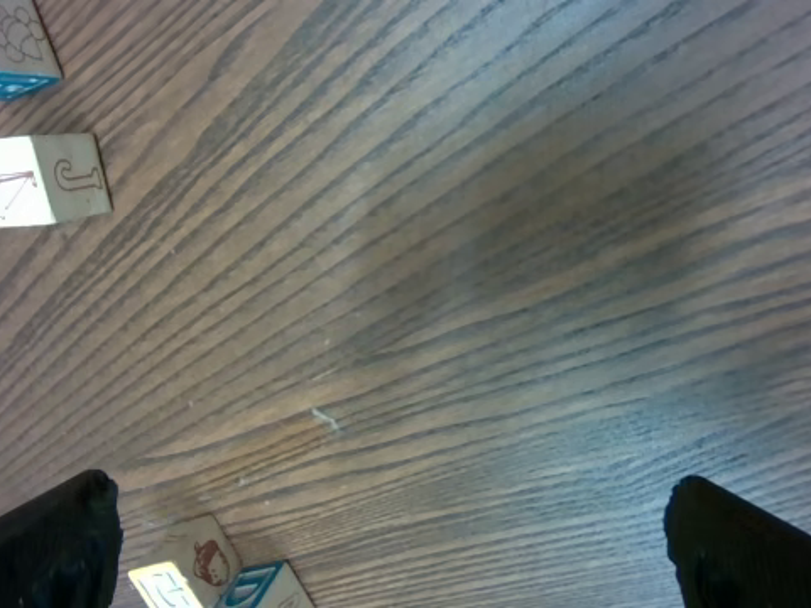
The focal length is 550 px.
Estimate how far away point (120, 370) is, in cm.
24.7
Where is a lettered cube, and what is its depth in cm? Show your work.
Position in the image: (41, 176)
Opposite edges: (34, 136), (44, 223)
Apparent size = sqrt((44 - 34)^2 + (223 - 136)^2) = 88 px
Actual size ≈ 3.0 cm
Distance = focal length * actual size / apparent size = 550 * 3.0 / 88 = 18.8 cm
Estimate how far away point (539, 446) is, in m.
0.202
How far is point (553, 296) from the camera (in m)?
0.182
